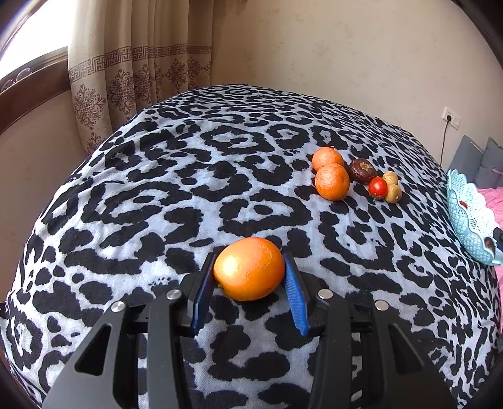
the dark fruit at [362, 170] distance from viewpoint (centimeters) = 22
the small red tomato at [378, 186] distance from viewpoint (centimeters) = 20
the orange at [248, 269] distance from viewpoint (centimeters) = 10
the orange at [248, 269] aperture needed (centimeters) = 4
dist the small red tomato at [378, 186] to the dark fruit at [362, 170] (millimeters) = 30
